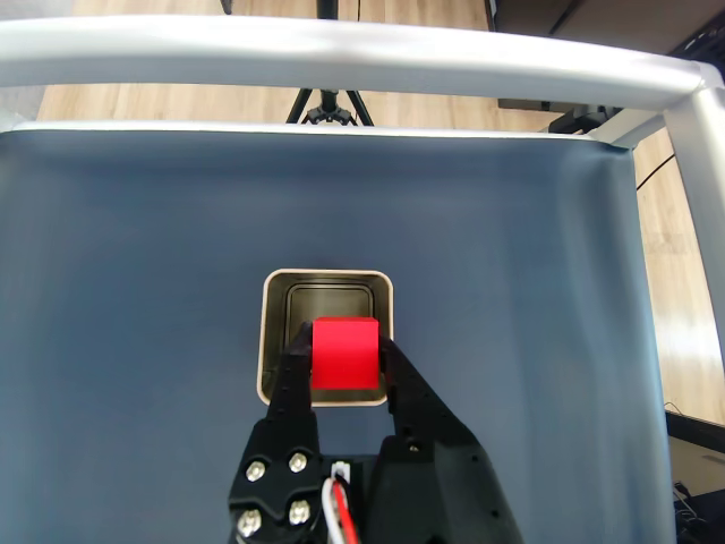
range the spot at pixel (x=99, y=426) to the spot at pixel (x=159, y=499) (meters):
0.06
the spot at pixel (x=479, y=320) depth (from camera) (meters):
0.23
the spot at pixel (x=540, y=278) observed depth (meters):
0.24
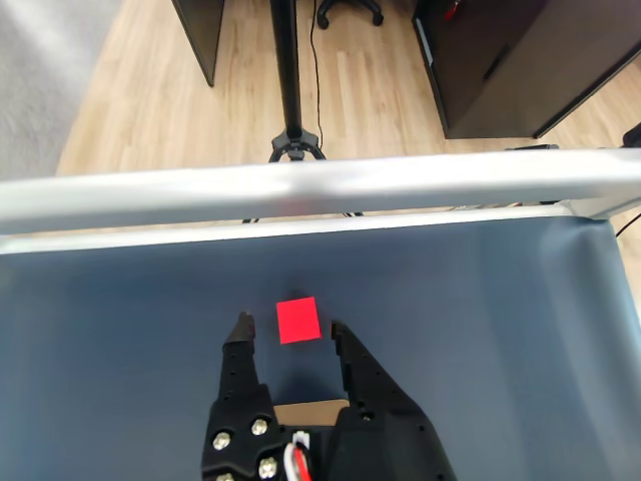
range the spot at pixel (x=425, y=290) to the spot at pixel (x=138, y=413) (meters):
0.22
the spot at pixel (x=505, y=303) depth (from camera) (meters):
0.18
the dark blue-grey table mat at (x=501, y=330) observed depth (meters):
0.18
